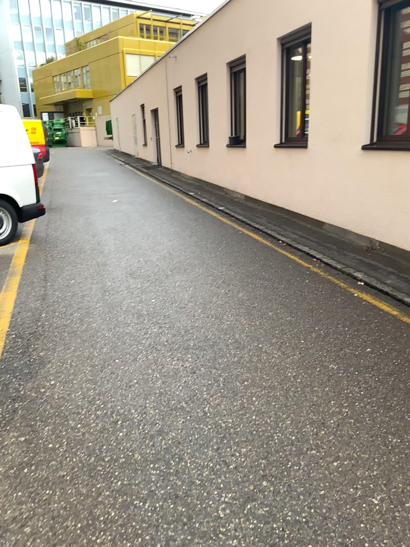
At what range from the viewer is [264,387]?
282 centimetres

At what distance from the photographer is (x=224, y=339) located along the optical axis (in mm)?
3475

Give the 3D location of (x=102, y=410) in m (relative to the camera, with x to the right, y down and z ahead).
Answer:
(-0.58, 0.81, 2.57)

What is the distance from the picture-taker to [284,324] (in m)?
3.73

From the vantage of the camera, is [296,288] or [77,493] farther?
[296,288]

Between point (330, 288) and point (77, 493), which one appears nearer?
point (77, 493)

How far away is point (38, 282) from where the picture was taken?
15.2ft

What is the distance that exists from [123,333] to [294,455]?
1773mm

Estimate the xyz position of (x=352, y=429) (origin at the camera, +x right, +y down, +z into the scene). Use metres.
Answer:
(0.79, 0.86, 2.40)

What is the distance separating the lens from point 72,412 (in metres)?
2.55

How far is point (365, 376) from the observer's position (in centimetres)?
294

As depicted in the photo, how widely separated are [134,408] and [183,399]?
29 centimetres

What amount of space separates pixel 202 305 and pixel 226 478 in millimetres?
2154

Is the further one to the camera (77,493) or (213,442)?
(213,442)

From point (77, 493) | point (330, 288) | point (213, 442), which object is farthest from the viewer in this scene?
point (330, 288)

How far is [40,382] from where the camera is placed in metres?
2.84

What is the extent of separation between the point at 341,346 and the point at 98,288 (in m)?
2.39

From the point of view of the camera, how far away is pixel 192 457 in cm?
220

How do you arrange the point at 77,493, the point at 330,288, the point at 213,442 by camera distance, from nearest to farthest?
the point at 77,493
the point at 213,442
the point at 330,288

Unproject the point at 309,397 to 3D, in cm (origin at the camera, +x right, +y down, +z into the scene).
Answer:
(63, 77, 270)

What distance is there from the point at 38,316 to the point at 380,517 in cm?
296

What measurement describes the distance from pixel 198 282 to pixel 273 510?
2.97 m

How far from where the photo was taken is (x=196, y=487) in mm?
2018
